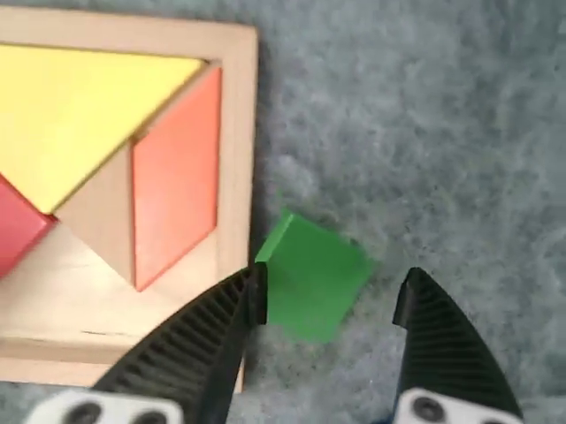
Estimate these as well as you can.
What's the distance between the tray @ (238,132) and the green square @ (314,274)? It comes to 2.0 inches.
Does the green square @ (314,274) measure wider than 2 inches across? Nope
